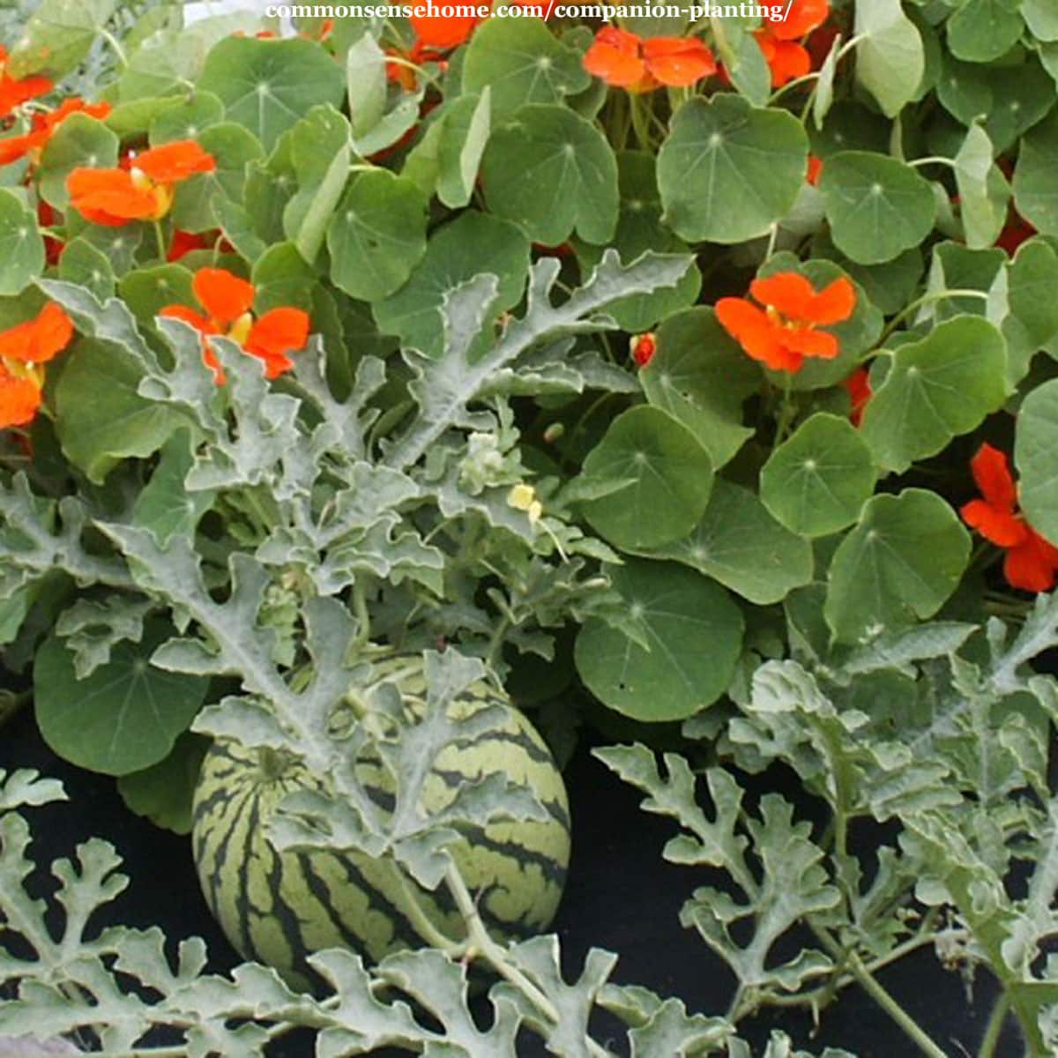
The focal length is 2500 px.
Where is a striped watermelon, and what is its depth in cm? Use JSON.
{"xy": [366, 883], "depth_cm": 107.7}
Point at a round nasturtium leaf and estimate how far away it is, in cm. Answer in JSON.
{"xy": [113, 705], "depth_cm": 120.3}
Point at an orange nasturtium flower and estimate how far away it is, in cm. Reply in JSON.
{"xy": [242, 322], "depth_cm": 114.6}
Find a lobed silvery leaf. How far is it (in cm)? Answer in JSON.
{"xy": [514, 342], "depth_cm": 114.4}
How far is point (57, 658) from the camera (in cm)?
121.2
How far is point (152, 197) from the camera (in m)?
1.184
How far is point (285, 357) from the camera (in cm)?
113.8
